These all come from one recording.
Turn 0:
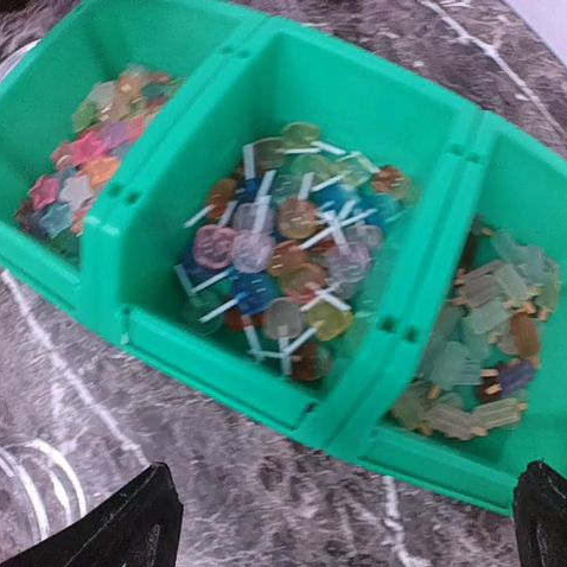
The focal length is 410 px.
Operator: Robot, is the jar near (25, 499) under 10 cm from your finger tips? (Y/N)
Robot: N
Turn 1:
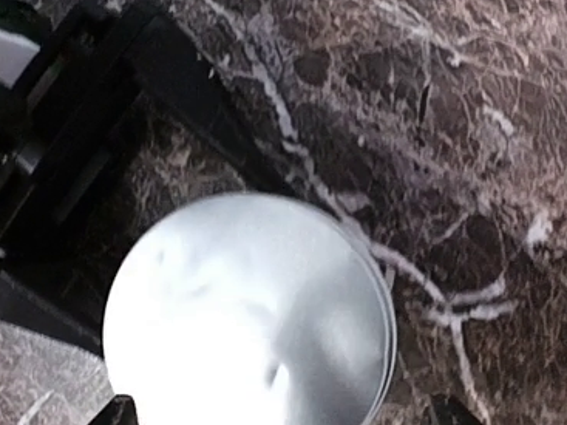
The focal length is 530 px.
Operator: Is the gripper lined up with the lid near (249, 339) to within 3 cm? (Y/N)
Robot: Y
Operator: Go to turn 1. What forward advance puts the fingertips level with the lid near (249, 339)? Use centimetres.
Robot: 3.6
